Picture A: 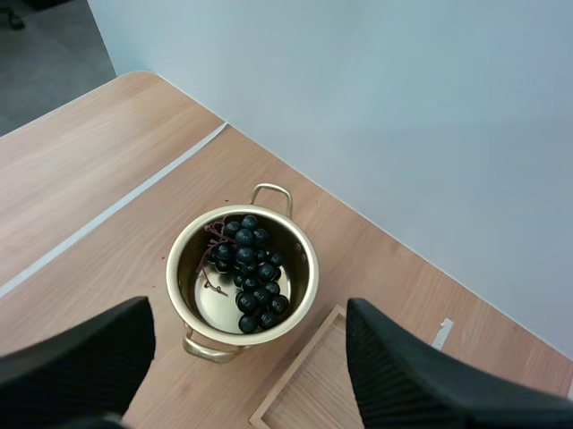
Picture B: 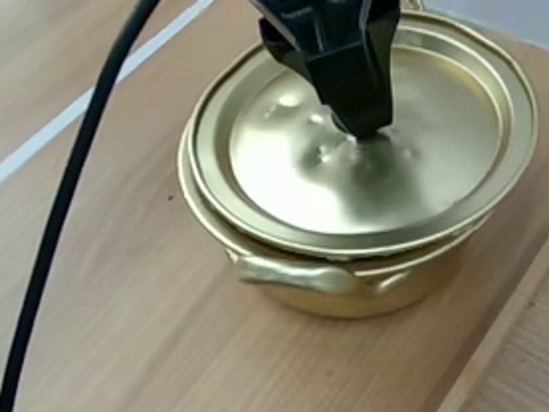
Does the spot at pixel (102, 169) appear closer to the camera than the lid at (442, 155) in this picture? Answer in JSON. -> {"answer": false}
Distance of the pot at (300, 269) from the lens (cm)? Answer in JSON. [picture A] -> {"answer_cm": 41.7}
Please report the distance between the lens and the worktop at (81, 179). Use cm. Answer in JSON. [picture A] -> {"answer_cm": 49.7}
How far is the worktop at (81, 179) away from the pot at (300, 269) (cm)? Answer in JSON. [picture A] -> {"answer_cm": 34.3}
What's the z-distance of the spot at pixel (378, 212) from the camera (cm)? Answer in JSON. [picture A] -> {"answer_cm": 49.7}
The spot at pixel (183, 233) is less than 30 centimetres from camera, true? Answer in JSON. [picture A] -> {"answer": false}
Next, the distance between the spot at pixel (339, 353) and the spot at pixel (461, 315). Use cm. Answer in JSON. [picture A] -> {"answer_cm": 18.1}
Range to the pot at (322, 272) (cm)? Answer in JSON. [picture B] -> {"answer_cm": 32.5}
